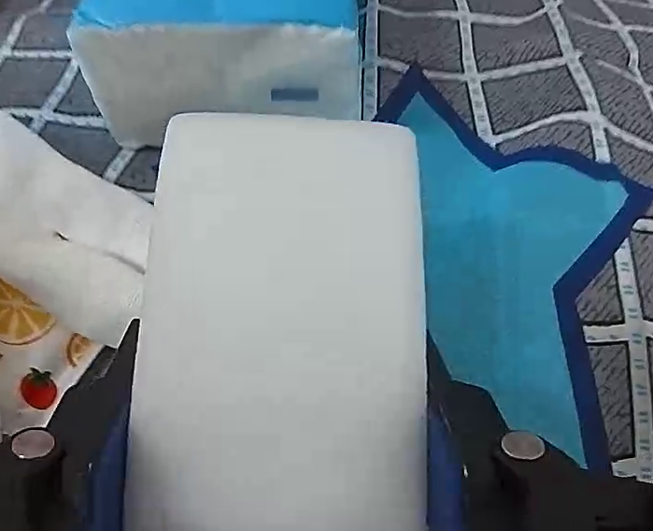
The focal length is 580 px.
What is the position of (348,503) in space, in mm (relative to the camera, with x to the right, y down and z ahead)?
(4, 40, 90)

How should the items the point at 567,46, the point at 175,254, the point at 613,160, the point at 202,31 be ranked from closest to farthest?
the point at 175,254
the point at 202,31
the point at 613,160
the point at 567,46

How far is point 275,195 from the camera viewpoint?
0.104 metres

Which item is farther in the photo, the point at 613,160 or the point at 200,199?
the point at 613,160

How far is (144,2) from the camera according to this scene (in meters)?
0.154

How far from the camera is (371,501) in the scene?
0.297 feet

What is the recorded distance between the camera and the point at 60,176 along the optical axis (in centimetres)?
16.6

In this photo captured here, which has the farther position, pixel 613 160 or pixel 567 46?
pixel 567 46

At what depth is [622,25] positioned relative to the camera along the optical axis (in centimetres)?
23.8

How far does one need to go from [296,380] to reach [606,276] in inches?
4.52

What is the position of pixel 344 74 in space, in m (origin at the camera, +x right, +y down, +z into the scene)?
(0.006, -0.057, 0.165)

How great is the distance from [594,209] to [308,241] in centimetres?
11.6

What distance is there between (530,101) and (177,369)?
0.563ft

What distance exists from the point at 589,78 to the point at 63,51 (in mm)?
227

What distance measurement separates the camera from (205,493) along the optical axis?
8.7cm

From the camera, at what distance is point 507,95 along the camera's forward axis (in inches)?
8.29

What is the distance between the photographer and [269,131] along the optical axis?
0.108 metres

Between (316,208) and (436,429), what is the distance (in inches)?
1.75

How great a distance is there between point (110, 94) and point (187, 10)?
4.1cm

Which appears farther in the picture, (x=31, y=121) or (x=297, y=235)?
(x=31, y=121)

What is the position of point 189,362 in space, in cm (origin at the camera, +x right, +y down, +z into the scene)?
(-2.2, 1.6, 9.3)

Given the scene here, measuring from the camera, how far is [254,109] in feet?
0.587

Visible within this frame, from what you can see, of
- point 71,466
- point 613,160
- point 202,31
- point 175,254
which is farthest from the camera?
point 613,160
